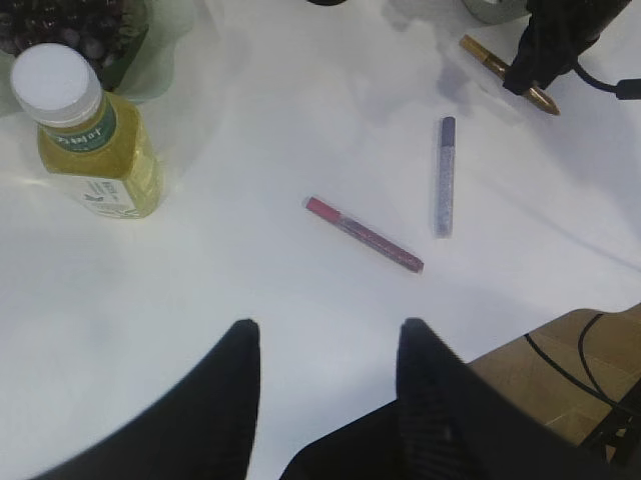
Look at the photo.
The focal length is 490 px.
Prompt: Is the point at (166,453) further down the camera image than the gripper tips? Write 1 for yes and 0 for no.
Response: 1

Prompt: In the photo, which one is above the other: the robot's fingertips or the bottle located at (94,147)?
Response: the bottle located at (94,147)

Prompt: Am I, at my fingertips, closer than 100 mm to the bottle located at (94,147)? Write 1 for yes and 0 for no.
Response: 0

